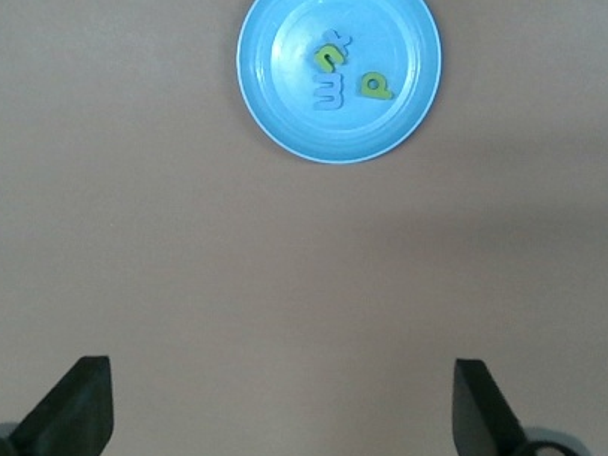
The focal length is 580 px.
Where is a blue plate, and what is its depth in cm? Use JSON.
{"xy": [338, 47], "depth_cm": 57.8}
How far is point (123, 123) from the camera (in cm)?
60.1
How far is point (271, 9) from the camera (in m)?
0.57
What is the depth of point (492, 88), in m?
0.59
